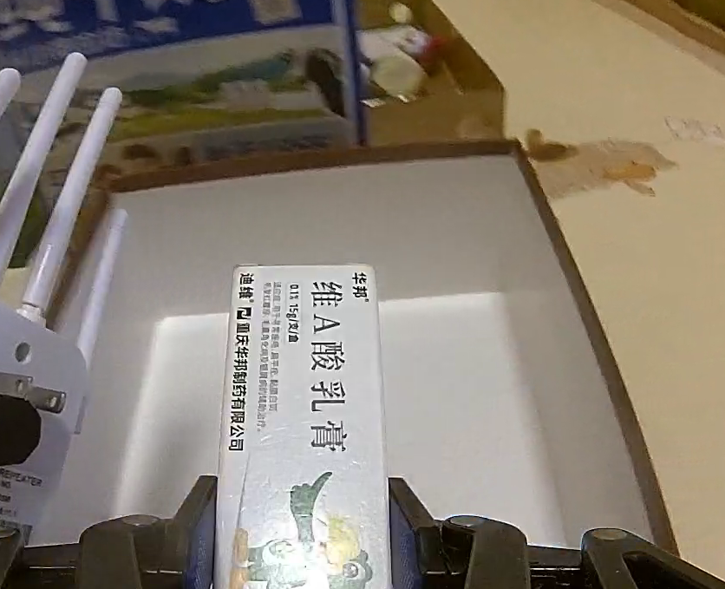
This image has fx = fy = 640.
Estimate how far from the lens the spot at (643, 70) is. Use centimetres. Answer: roughly 70.7 centimetres
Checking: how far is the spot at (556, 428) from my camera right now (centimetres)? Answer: roughly 32.2 centimetres
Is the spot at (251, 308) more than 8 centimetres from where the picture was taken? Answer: yes
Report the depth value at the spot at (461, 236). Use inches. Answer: roughly 15.9 inches
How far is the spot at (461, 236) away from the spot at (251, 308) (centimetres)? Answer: roughly 27.2 centimetres
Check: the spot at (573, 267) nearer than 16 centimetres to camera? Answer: no
